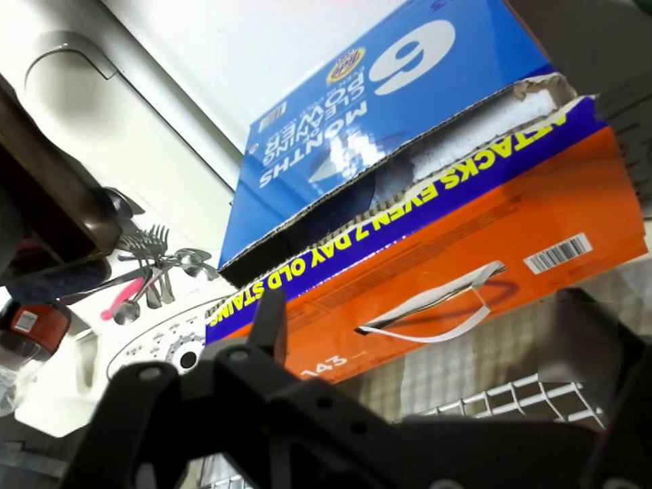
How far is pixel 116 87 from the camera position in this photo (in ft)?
1.78

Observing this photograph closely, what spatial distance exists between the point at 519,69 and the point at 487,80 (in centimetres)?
2.0

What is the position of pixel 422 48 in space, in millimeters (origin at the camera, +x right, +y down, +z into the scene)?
(77, -157, 401)

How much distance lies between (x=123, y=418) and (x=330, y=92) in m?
0.42

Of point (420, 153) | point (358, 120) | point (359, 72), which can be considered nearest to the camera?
point (420, 153)

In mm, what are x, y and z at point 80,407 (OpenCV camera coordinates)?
(-429, 285, 872)

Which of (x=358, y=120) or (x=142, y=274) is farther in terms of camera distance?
(x=142, y=274)

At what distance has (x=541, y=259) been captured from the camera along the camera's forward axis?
0.33 meters

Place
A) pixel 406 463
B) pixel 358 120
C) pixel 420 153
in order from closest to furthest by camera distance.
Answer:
pixel 406 463 < pixel 420 153 < pixel 358 120

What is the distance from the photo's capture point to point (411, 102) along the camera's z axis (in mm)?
354

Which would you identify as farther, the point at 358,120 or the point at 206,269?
the point at 206,269

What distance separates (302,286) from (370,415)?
0.26 metres

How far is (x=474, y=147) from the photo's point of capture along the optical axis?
326 mm

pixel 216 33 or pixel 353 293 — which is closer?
pixel 353 293

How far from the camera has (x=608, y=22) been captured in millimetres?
499

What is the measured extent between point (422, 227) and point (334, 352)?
14.6 centimetres

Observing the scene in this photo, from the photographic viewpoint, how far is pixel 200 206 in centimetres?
65.6

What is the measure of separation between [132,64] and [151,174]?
0.14 m

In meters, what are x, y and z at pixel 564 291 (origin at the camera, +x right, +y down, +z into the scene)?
(0.074, 0.015, 0.154)

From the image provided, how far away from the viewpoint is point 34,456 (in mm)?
1029

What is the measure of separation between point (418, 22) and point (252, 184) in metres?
0.20

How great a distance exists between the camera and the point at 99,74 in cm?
53.4

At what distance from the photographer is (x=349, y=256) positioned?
330 millimetres
